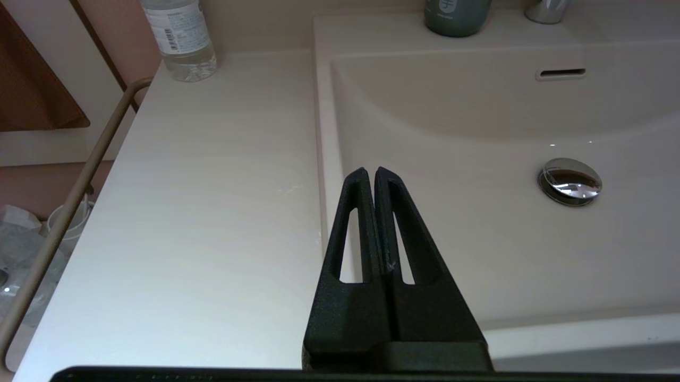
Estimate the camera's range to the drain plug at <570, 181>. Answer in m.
0.410 meters

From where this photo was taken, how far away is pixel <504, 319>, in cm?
32.1 centimeters

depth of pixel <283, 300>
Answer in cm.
27.5 centimeters

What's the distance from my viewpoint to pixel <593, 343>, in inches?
8.1 inches

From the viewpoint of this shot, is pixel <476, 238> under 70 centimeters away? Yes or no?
yes

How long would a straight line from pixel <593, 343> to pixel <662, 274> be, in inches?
8.6 inches

